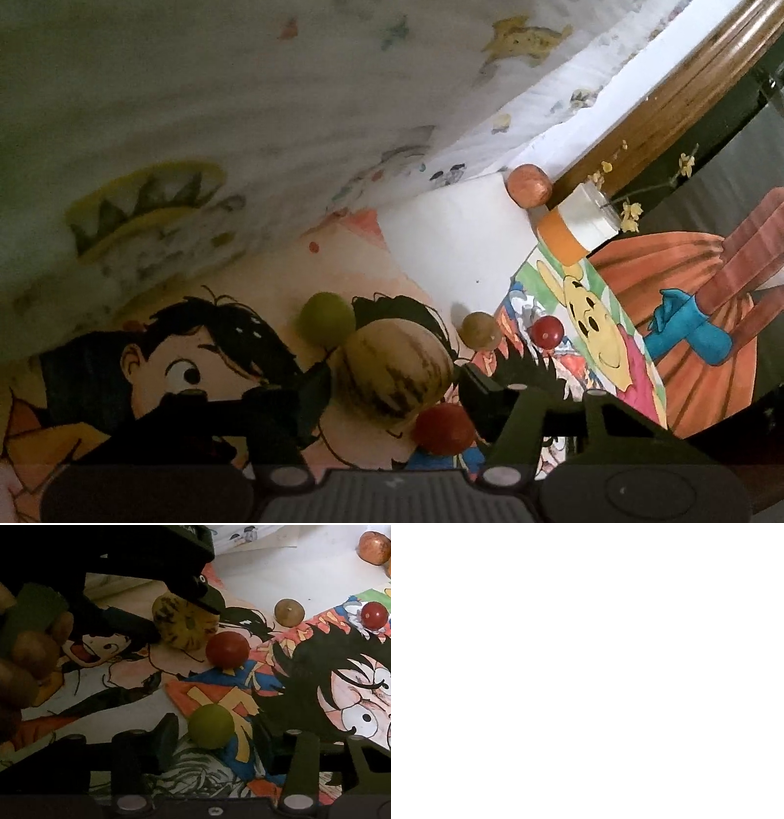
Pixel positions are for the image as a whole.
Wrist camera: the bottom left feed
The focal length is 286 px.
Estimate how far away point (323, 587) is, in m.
0.341
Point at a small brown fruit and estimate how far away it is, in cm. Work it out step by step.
Location: (289, 613)
Opposite edges: (277, 602), (299, 623)
Apparent size = sqrt((299 - 277)^2 + (623 - 602)^2) = 30 px
True size: about 2.8 cm
Distance from the camera = focal length * true size / apparent size = 286 * 2.8 / 30 = 26.7 cm
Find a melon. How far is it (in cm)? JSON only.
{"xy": [184, 627], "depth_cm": 20.6}
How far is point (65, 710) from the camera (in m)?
0.173
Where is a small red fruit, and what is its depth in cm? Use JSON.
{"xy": [374, 615], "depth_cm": 25.7}
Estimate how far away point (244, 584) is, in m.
0.329
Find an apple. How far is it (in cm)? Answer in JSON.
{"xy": [375, 548], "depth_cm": 41.4}
